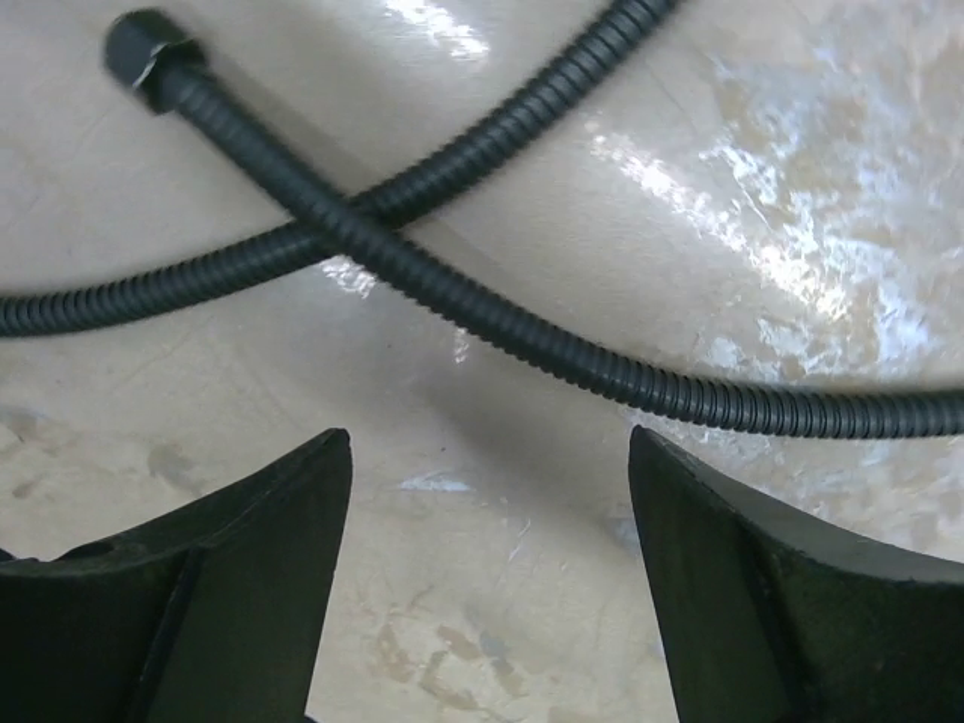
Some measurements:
how far is the dark ribbed hose @ (x=457, y=166) away from the gripper tips
In inches, please. 2.9in
how far is the small black T-shaped fitting @ (x=145, y=44) away from the gripper tips
In inches, please. 5.2in
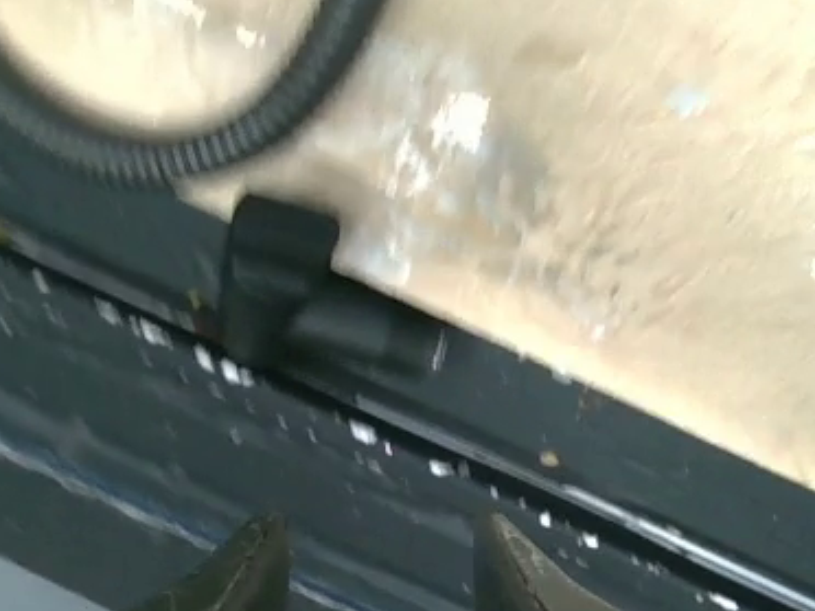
how far is the dark ribbed hose @ (x=117, y=154) away from the gripper tips
In inches, please. 5.1in
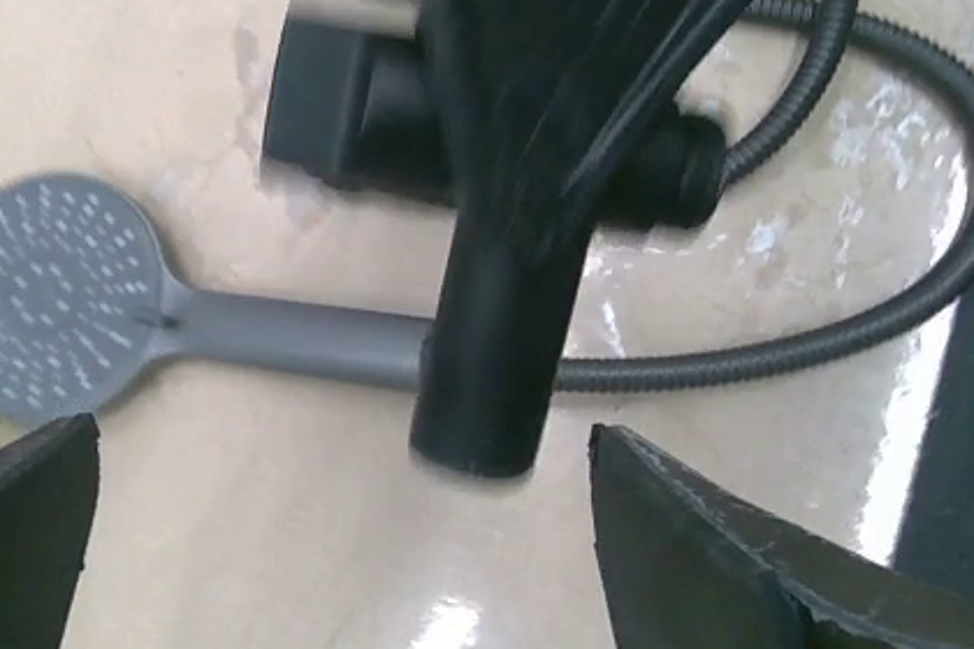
how far is the silver-grey handle @ (x=318, y=341) away from the gripper tips
In inches, please. 8.8in
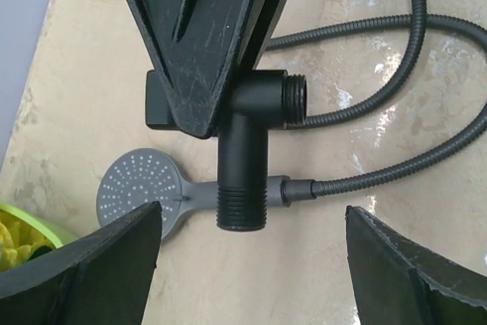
how far is the thin dark hose @ (x=475, y=33) away from the gripper tips
In inches, please. 12.1in
